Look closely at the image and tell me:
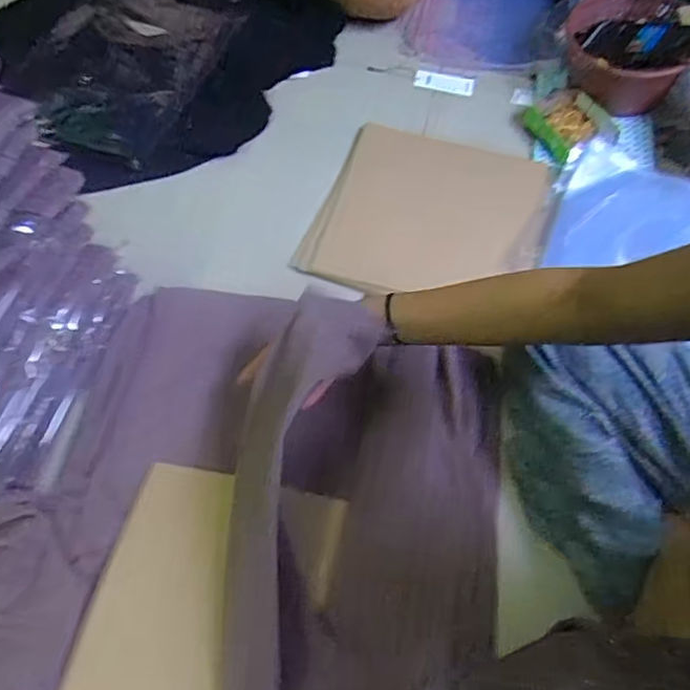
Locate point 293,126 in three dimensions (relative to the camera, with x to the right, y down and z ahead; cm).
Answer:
(-7.5, -31.6, 84.8)

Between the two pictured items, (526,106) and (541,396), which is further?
(526,106)

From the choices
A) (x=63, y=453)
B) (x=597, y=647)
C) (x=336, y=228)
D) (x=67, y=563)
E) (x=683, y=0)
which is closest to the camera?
(x=597, y=647)

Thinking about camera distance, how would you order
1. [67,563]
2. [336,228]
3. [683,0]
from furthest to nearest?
[683,0], [336,228], [67,563]

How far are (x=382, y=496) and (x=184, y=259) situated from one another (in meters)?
0.431

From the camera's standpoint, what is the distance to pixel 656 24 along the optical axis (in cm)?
78.5

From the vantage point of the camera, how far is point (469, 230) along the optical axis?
744 mm

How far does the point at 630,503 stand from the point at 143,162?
0.700 m

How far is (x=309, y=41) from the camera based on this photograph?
88.6 centimetres

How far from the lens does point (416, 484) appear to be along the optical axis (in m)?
0.591

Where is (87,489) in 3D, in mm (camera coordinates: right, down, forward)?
(-246, 138, 570)

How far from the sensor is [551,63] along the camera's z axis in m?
0.863

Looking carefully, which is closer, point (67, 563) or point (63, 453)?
point (67, 563)

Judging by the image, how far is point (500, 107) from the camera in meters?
0.858

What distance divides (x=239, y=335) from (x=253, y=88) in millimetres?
414

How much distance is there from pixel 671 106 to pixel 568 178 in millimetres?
204

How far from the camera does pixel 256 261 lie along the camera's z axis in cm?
84.0

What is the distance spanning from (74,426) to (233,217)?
1.190ft

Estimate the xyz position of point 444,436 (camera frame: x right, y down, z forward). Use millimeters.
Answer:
(101, 93, 599)

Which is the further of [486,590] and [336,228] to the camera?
[336,228]

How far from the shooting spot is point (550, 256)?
74.0 cm

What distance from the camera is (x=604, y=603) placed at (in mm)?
491

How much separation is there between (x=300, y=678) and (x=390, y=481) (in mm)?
189
